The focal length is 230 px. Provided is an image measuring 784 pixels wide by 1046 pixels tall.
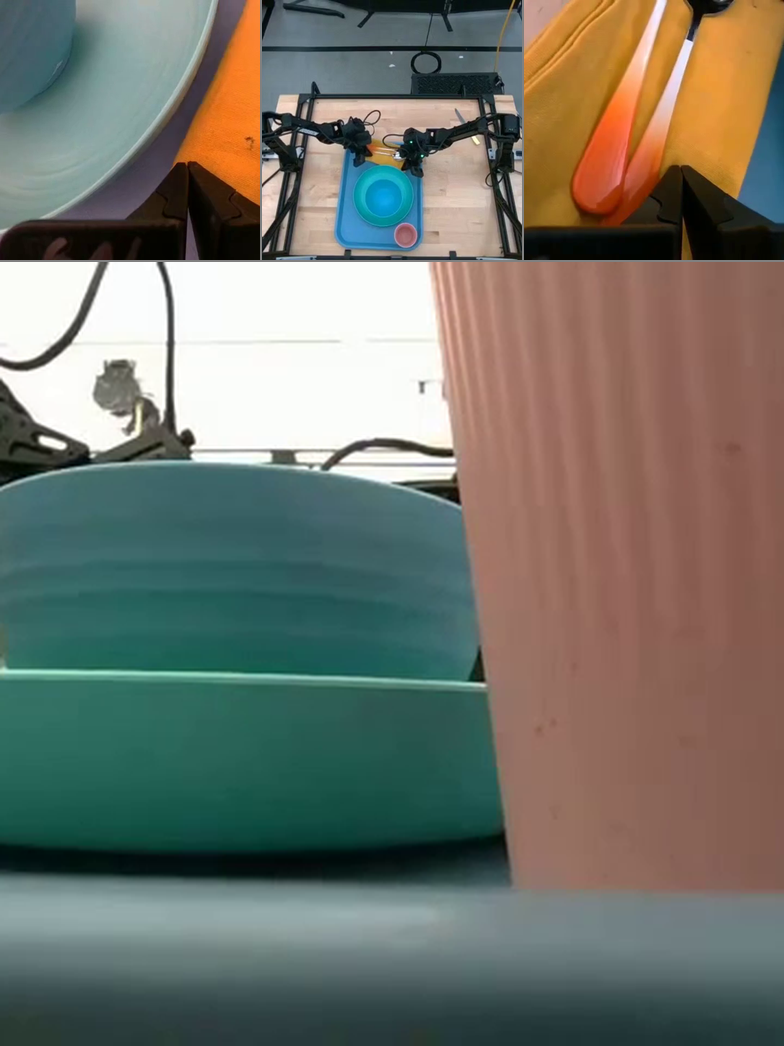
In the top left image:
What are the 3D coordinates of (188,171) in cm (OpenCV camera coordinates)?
(2.4, 1.7, 9.1)

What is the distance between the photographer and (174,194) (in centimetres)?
7.1

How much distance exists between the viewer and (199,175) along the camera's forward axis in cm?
8.5

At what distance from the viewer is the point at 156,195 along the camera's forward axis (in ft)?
0.23

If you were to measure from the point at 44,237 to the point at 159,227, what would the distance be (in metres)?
0.02

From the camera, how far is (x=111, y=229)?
0.04 metres

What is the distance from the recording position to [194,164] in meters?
0.10

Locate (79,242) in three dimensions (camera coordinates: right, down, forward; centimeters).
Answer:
(-0.8, 1.7, 3.7)

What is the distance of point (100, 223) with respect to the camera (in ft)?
0.12

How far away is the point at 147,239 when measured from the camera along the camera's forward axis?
1.39 inches

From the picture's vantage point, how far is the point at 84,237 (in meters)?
0.04

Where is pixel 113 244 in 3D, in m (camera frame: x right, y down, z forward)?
(-0.002, 0.018, 0.036)

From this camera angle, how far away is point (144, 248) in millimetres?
36
